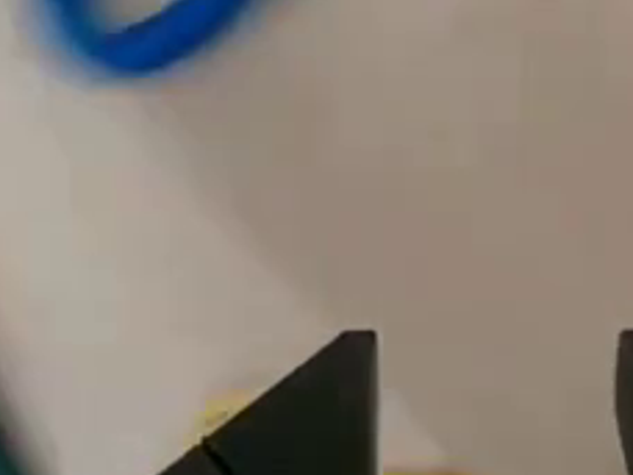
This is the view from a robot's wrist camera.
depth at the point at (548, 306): 191 millimetres
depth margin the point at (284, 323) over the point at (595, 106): 27 millimetres
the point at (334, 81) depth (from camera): 191 millimetres
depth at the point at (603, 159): 181 millimetres
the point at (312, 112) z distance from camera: 194 millimetres
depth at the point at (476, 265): 193 millimetres
